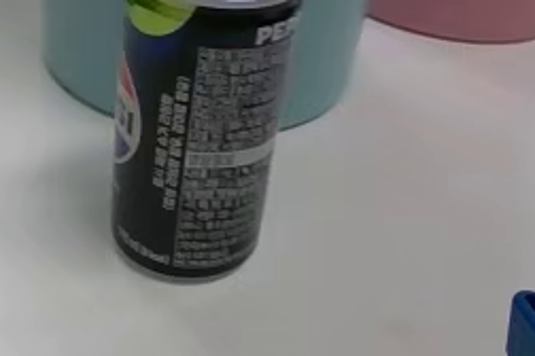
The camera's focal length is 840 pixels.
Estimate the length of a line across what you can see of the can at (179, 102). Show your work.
Real span ≈ 4.9 cm
Opposite edges: (118, 98), (279, 111)
Span in the image = √((279 - 118)² + (111 - 98)²) = 162 px
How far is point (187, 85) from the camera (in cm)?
23.5
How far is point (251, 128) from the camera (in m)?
0.247
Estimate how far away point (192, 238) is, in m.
0.264
